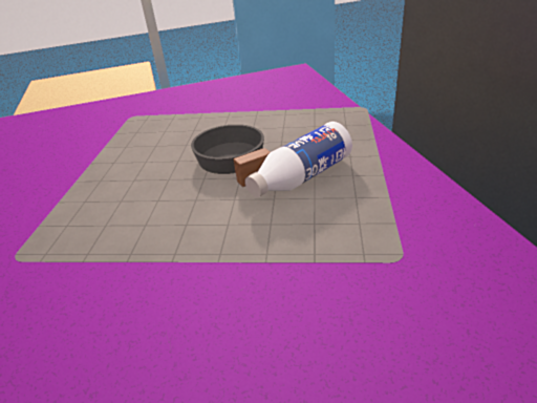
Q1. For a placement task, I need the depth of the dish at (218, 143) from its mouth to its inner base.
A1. 1.1 in.

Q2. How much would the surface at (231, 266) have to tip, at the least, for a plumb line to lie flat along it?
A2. 88 deg.

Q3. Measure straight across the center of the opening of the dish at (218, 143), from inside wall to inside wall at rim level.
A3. 4.2 in.

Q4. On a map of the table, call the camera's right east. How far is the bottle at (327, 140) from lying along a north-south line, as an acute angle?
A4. 51 deg.

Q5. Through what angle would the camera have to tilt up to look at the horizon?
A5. 35 deg.

